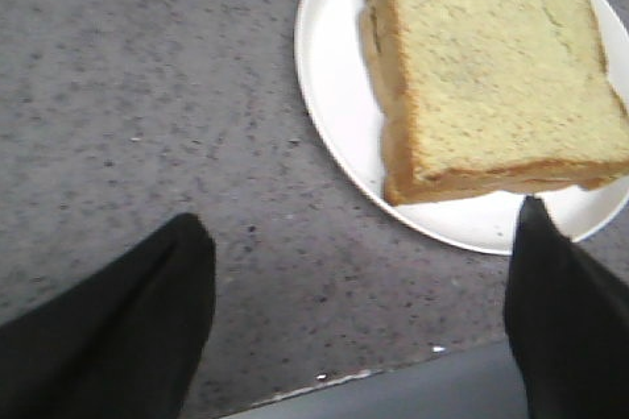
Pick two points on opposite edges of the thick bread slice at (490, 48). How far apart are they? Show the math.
Actual size ≈ 10.8 cm
Endpoints: (368, 66), (598, 34)
Size in the image = √((598 − 368)² + (66 − 34)²) = 232 px
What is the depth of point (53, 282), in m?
0.226
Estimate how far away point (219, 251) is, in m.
0.249
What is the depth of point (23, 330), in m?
0.074
